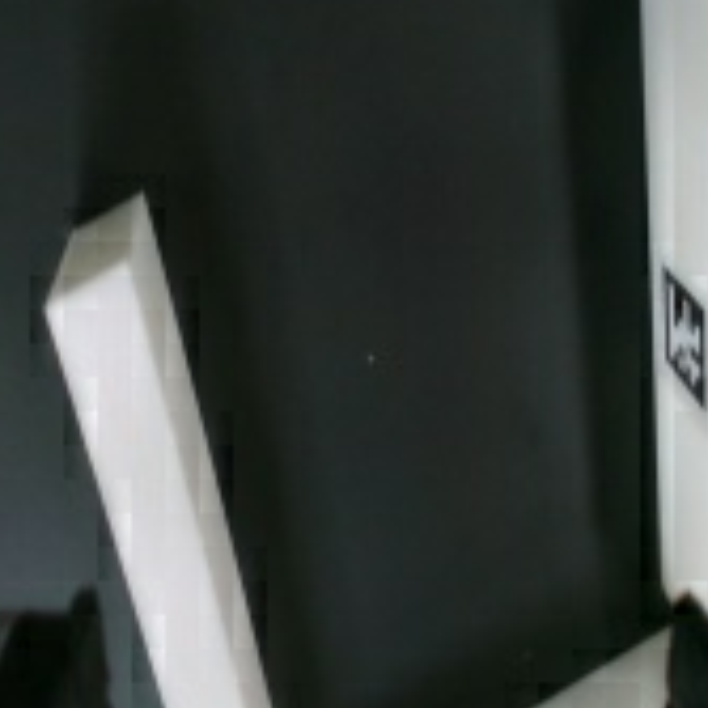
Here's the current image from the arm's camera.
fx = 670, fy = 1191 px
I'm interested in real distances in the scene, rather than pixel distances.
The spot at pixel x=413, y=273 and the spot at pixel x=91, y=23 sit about 9.8 centimeters from each other.
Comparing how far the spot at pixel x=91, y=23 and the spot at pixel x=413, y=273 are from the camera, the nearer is the spot at pixel x=91, y=23.
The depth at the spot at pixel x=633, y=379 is 22.7 centimeters.
